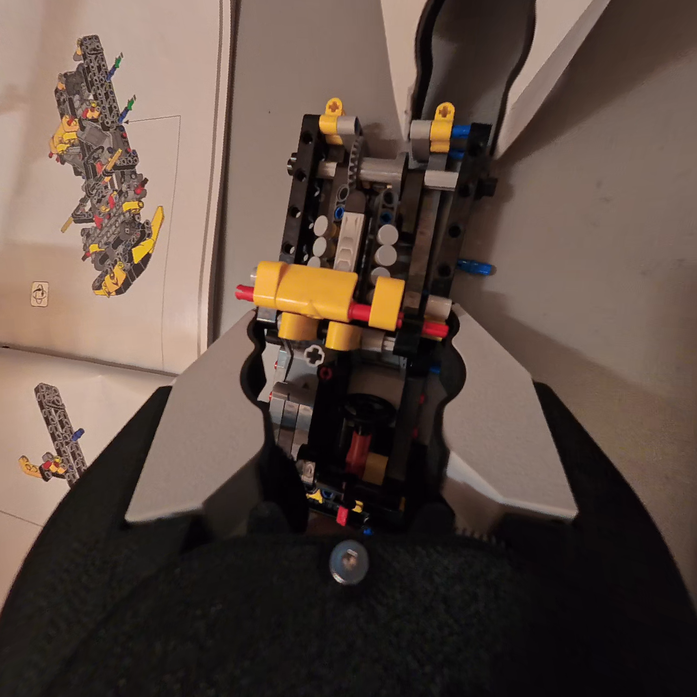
1. Need depth of the surface at (x=273, y=397) from the camera.
About 138 millimeters
2. Need depth of the surface at (x=534, y=179) from the camera.
About 138 millimeters
3. Need depth of the surface at (x=566, y=132) from the camera.
About 134 millimeters
